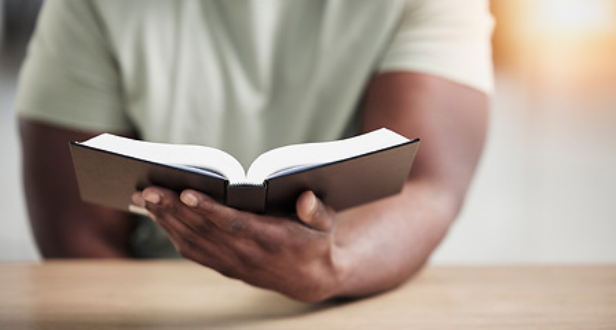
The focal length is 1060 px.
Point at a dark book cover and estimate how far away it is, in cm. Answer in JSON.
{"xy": [246, 197], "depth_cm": 81.4}
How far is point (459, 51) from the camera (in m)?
1.180
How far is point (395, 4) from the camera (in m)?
1.207
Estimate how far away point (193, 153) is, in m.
0.813
